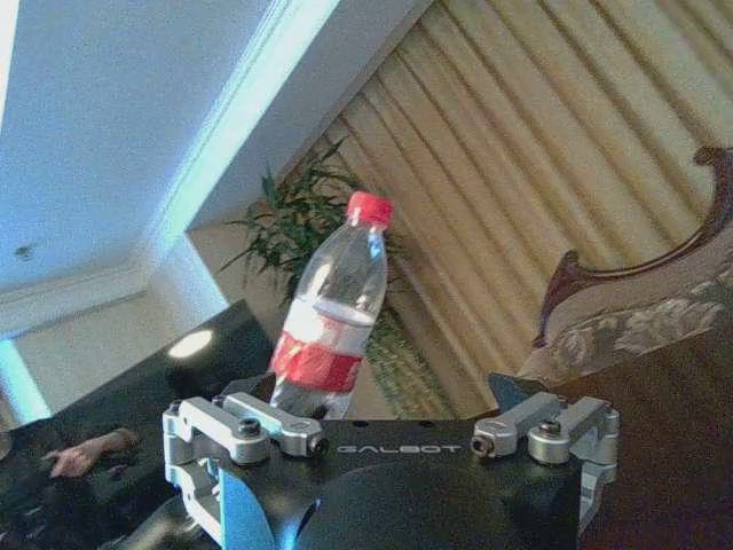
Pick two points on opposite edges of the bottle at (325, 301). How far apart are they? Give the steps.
True size ≈ 6.1 cm
Edge pixels: (296, 292), (374, 318)
Size in pixels = sqrt((374 - 296)^2 + (318 - 292)^2) = 82 px
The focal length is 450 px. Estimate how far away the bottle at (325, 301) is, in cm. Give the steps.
Depth = focal length * true size / size in pixels = 450 * 6.1 / 82 = 33.5 cm
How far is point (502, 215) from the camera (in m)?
2.515
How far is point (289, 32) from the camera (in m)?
2.024
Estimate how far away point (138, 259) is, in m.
3.359
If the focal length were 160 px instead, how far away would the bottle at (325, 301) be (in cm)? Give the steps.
Depth = focal length * true size / size in pixels = 160 * 6.1 / 82 = 11.9 cm
